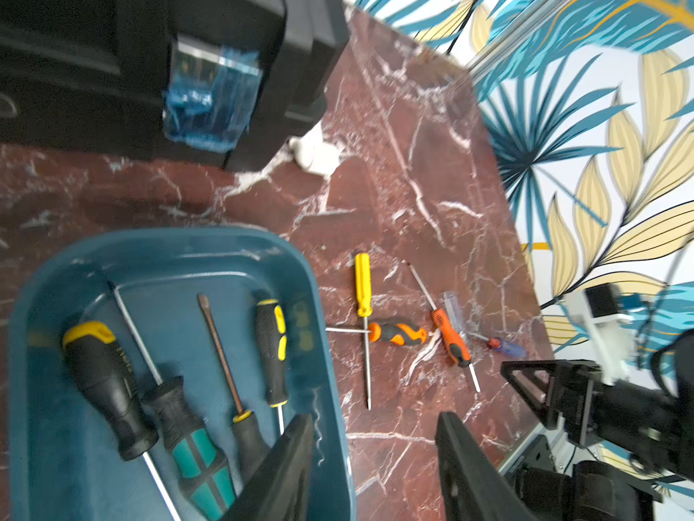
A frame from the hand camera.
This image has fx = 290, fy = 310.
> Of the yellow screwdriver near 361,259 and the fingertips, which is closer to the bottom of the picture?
The fingertips are nearer the bottom of the picture than the yellow screwdriver near 361,259.
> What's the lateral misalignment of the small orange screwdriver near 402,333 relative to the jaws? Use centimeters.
For the small orange screwdriver near 402,333: 3.3 cm to the right.
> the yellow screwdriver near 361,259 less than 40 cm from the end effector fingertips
Yes
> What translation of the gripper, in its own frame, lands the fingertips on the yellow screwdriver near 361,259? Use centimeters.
The TCP reaches the yellow screwdriver near 361,259 after a tool-frame translation of 1.4 cm to the left, 6.6 cm down and 24.2 cm forward.
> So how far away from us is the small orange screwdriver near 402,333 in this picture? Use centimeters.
The small orange screwdriver near 402,333 sits about 34.3 cm away.
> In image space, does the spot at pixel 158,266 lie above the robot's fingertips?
Yes.
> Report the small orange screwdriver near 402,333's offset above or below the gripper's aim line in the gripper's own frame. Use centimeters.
For the arm to point straight at the small orange screwdriver near 402,333, its up/down shift in the gripper's frame is 14.0 cm down.
